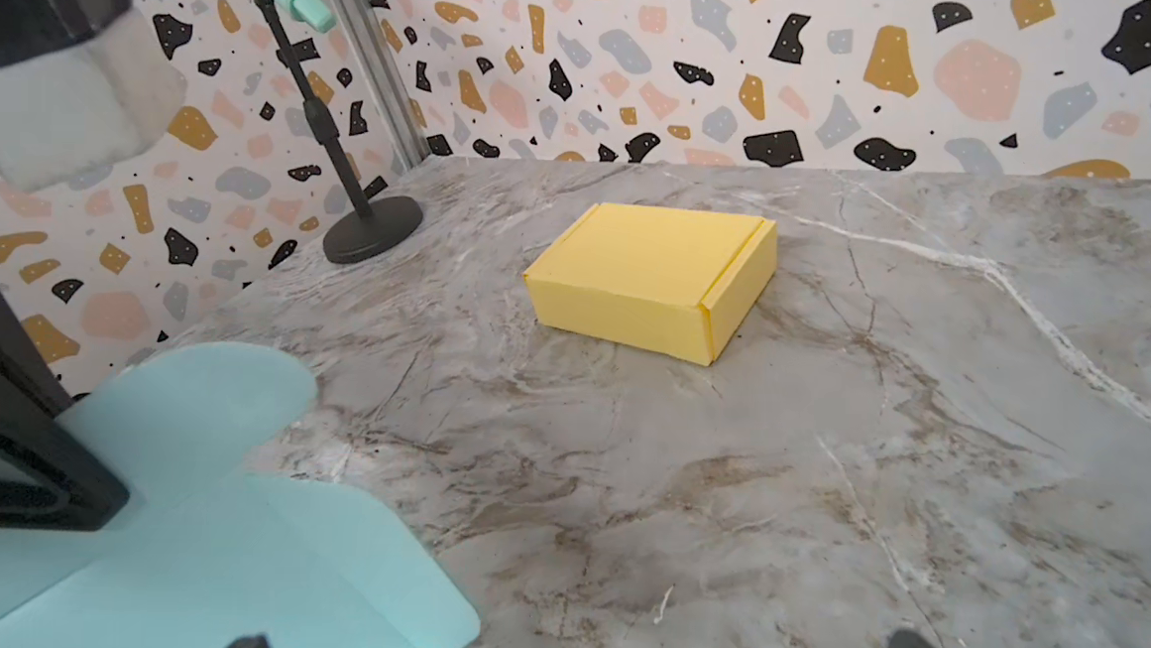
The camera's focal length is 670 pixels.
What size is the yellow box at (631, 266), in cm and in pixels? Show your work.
Actual span ≈ 15.6 cm
Endpoints: (550, 246), (756, 297)
Span in pixels = √((756 - 550)² + (297 - 246)²) = 212 px
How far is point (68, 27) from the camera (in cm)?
11.3
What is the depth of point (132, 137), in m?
0.125
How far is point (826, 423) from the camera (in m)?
0.362
